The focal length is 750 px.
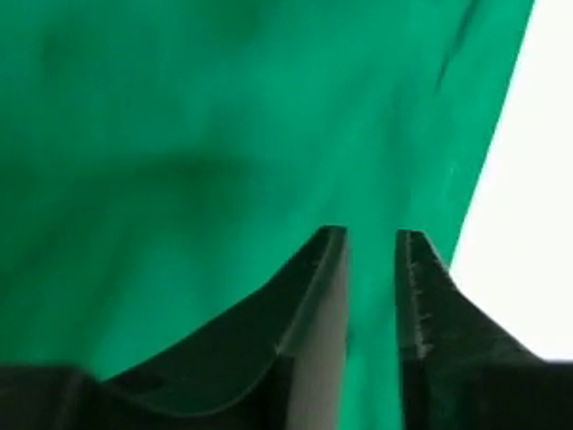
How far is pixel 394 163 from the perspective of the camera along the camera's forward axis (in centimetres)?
24.0

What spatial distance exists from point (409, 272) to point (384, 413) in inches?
9.03

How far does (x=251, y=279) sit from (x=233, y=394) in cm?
14.3

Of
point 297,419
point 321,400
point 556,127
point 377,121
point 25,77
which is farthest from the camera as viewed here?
point 556,127

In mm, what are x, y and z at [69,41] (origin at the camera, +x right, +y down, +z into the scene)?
(-39, -32, 140)

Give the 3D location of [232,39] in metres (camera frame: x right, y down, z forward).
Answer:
(-0.011, -0.038, 0.163)

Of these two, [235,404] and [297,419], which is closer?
[235,404]

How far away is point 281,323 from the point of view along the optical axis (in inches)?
3.78

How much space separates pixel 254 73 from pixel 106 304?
2.46 inches

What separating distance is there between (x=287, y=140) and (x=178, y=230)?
1.40 inches

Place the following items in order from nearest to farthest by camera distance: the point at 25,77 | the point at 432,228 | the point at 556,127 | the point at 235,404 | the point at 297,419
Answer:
the point at 235,404
the point at 297,419
the point at 25,77
the point at 432,228
the point at 556,127

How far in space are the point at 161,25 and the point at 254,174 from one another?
53 mm

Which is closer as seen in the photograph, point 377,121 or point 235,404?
point 235,404

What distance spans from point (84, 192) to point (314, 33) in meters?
0.063

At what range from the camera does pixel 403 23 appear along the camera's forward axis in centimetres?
20.2

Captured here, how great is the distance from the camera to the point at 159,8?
14.8 cm

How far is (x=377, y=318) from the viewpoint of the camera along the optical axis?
0.278 metres

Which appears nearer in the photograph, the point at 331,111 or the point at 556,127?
the point at 331,111

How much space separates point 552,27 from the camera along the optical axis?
0.275m

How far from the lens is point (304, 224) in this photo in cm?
21.9

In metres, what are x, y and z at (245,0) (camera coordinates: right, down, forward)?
(-0.009, -0.046, 0.160)

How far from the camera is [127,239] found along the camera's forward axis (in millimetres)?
175

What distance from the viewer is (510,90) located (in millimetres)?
274
